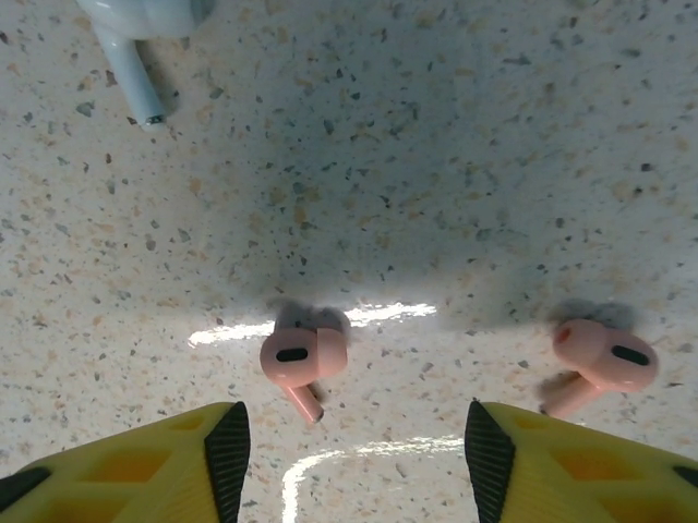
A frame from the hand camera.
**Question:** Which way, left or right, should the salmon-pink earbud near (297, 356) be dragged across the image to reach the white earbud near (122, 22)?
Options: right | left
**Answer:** left

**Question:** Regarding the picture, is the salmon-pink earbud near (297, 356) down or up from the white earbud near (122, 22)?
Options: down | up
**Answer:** down

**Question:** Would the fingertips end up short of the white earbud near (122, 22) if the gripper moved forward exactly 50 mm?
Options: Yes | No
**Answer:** No

